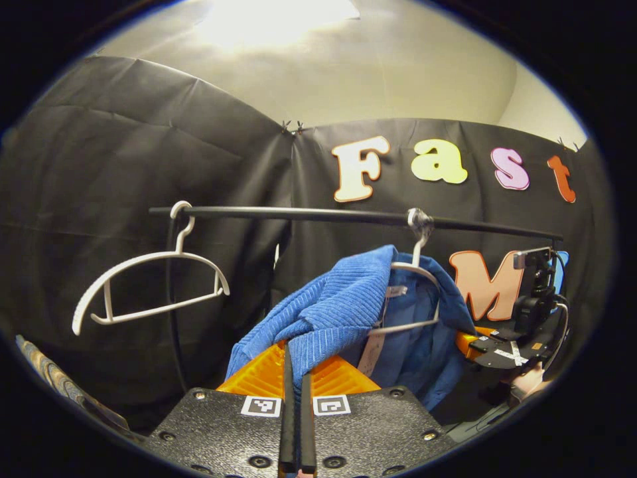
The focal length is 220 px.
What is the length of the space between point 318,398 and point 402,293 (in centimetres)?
24.2

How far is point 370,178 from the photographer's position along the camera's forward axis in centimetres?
88.8

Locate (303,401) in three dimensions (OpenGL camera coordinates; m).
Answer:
(-0.004, -0.076, -0.063)

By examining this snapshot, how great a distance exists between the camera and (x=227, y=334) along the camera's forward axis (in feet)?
2.368

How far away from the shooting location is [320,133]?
1.112 meters

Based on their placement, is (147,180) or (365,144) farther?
(365,144)

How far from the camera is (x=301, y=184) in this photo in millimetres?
1092

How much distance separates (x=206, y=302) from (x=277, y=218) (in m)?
0.569

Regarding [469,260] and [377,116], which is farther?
[377,116]

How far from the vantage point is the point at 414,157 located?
2.614ft

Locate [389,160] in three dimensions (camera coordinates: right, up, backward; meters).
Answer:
(0.327, 0.398, -0.858)

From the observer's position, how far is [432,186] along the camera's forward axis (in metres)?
0.739

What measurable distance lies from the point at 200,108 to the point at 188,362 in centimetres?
110.0

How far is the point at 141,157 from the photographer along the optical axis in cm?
41.0

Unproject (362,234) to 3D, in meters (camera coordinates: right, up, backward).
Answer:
(0.181, 0.020, -0.856)

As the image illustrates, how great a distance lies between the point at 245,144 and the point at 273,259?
638mm

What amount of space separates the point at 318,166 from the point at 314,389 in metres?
1.114

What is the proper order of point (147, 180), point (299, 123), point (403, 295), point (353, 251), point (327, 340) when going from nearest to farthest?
point (327, 340) → point (403, 295) → point (147, 180) → point (353, 251) → point (299, 123)

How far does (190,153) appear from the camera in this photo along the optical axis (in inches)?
22.74

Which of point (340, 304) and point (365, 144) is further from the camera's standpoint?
point (365, 144)

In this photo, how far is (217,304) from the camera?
69.3 cm

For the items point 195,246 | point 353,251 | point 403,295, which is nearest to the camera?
point 403,295

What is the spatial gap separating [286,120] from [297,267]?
107.6 centimetres
